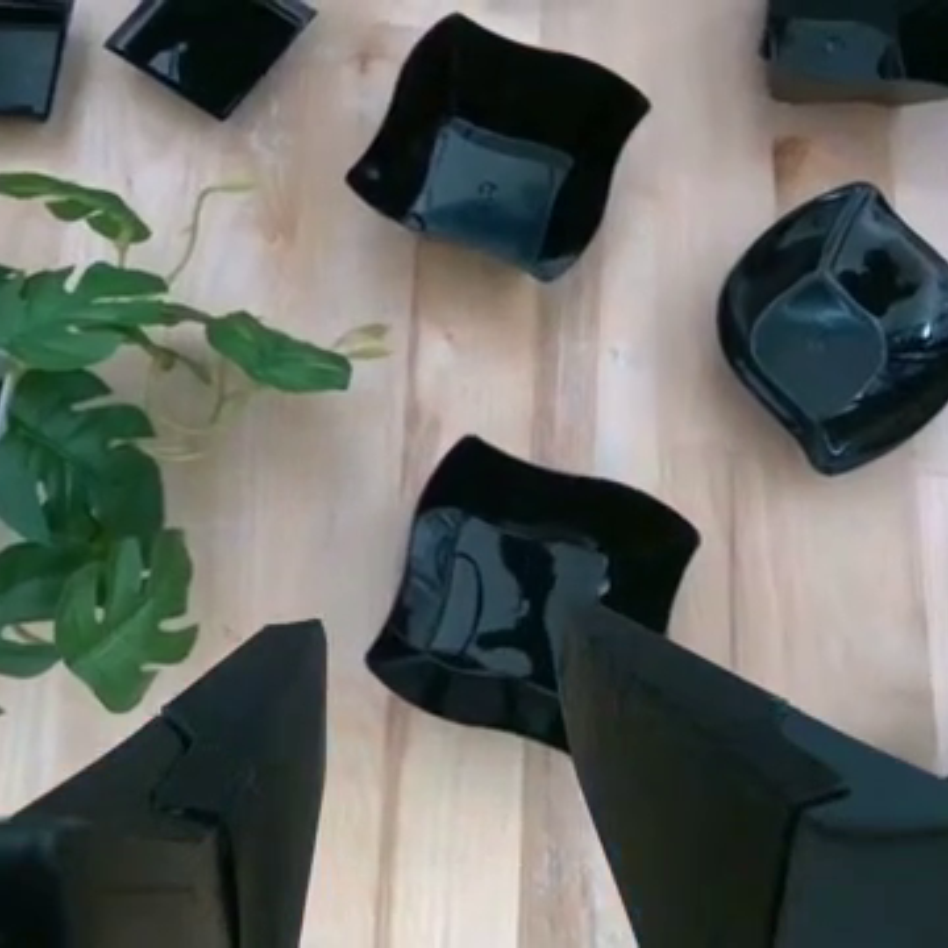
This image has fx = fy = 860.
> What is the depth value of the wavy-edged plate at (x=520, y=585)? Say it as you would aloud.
thirty centimetres
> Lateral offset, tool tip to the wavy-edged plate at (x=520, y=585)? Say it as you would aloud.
right by five centimetres
